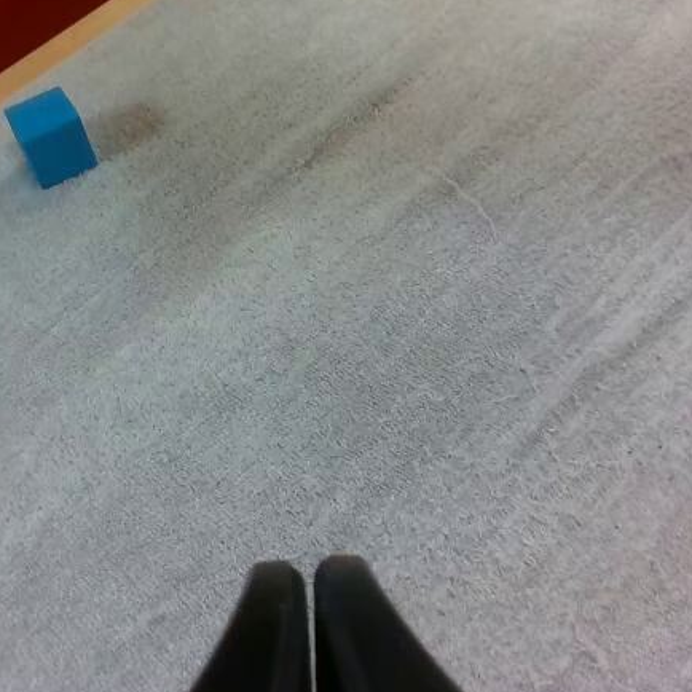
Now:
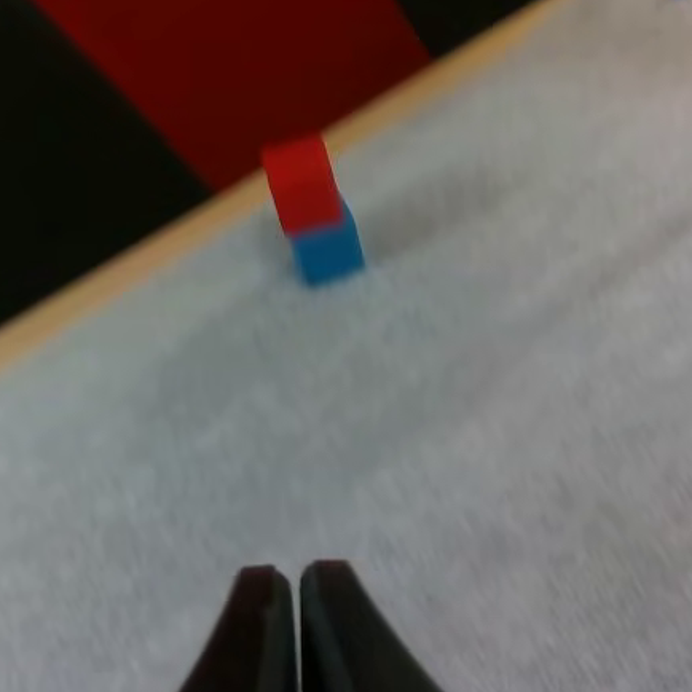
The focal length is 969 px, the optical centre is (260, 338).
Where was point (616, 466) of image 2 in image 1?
[331, 316]
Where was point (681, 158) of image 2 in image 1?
[382, 39]
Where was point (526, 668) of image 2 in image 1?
[258, 501]
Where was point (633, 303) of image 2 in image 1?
[343, 173]
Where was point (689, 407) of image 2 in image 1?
[392, 258]
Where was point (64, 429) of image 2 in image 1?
out of view
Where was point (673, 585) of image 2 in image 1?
[382, 411]
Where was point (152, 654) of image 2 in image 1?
out of view
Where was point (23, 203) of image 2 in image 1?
out of view
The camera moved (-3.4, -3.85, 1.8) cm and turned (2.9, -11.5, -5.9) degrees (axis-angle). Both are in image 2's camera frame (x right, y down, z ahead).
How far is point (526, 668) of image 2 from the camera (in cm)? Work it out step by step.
Same point in image 1: (258, 501)
Lens distortion: small
Without the rotation = (258, 501) rotated by (-2.9, 11.5, 5.9) degrees = (436, 565)
Disparity in y = 565 - 668 = -103 px
Pixels from centre = 565 - 338 = 227 px
Depth = (focal length × move down - pixels from centre × move ahead) / disparity = (969 × (-3.85) - 227 × 1.8) / (-103) = (-3730.65 - 408.6) / (-103) = -4139.25 / (-103) = 40.2 cm
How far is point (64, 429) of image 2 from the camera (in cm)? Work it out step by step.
Same point in image 1: out of view, so can't triangulate
Estimated depth ≈ 57.7 cm
